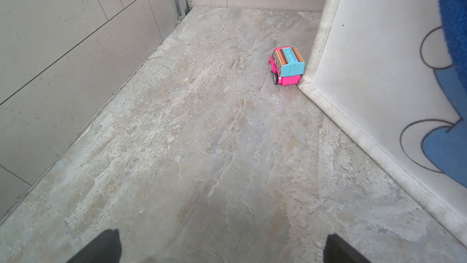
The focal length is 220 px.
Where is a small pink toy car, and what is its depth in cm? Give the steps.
Position in the image: (285, 60)
Edge pixels: (282, 47), (292, 83)
Span in pixels = √((292 - 282)² + (83 - 47)²) = 37 px
Actual span ≈ 3.9 cm
Depth = focal length × actual span / span in pixels = 220 × 3.9 / 37 = 23.2 cm
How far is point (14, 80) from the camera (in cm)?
22.9
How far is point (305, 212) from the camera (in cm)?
16.3
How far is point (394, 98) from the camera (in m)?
0.17
